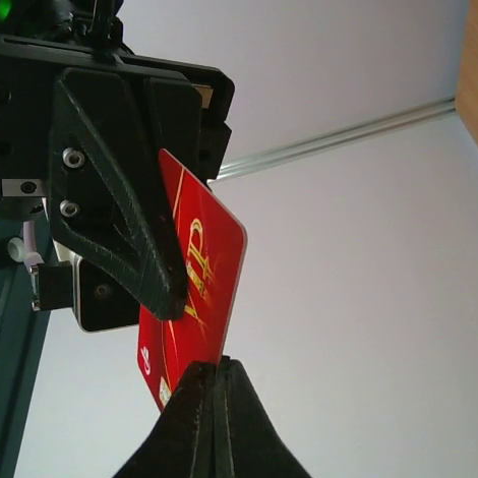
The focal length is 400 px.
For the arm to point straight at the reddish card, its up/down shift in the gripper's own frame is 1.3 inches up.
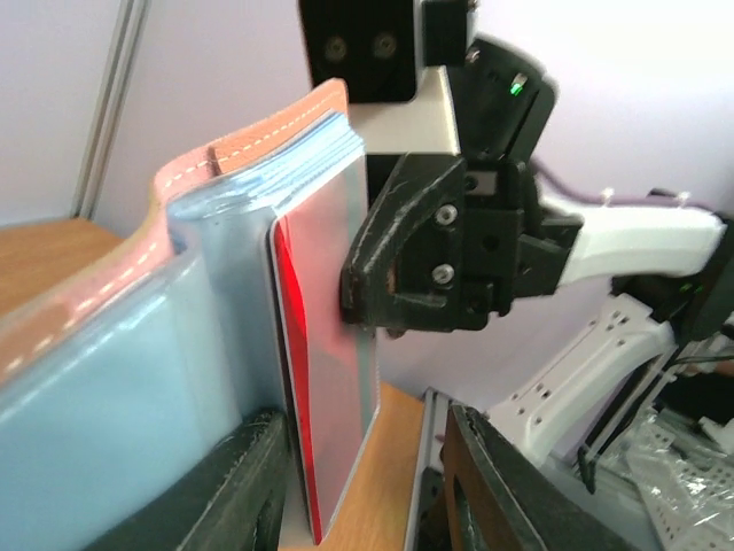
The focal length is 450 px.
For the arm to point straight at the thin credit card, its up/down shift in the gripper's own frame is 0.6 inches up.
